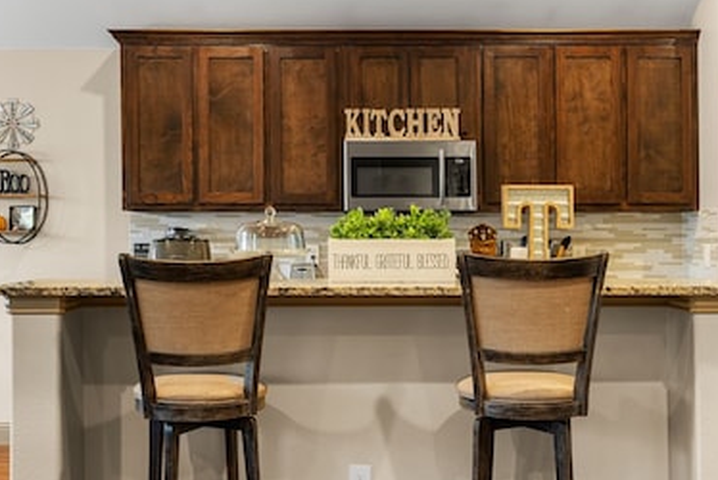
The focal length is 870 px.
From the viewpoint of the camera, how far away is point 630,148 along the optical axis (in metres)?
4.99

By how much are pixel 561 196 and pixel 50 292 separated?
118 inches

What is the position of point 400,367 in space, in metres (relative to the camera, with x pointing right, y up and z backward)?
(0.14, -0.44, -3.01)

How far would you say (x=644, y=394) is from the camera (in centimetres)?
299

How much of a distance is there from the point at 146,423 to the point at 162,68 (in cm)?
256

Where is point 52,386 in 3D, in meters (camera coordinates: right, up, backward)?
(-0.98, -0.47, -2.83)

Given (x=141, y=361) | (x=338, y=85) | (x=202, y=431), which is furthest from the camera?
(x=338, y=85)

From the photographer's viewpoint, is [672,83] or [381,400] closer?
[381,400]

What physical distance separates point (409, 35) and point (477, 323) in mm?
2839

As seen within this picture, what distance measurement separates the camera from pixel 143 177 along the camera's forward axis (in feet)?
16.3

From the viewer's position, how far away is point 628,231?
528 centimetres

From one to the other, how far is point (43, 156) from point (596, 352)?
3.64 meters

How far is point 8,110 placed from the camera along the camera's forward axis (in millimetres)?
5229

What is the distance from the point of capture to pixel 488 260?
247 centimetres

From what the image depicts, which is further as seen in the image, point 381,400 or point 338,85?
point 338,85

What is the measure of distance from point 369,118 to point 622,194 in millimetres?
1520

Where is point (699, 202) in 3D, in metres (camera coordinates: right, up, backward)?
(1.96, 0.22, -4.98)

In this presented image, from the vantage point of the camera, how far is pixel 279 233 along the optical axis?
3339 millimetres

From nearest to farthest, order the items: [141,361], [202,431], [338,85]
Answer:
[141,361] < [202,431] < [338,85]

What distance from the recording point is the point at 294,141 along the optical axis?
4993mm

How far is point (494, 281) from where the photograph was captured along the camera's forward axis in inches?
98.3

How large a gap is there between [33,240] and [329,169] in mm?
1855
